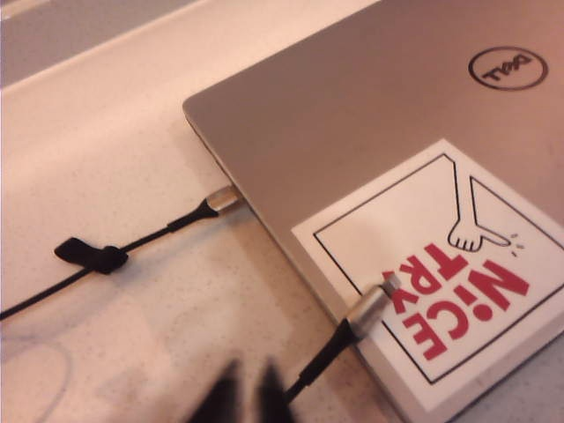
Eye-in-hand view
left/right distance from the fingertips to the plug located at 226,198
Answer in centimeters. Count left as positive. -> 2.6
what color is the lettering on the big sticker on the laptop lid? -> The lettering is red.
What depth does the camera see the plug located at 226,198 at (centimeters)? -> 21.4
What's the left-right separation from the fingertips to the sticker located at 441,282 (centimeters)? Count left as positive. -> -6.8
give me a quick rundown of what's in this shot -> A Dell laptop sits on a light speckled surface, with a large square sticker reading "Nice try" and showing a pointing hand on its lid. One black cable with a metal-bodied plug is at the laptop's side edge and has a black strap around it. A second similar cable end is up in front of the laptop, with the blurry dark gripper tips at the bottom of the frame.
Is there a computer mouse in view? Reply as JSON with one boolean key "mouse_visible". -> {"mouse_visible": false}
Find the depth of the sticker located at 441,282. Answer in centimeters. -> 15.7
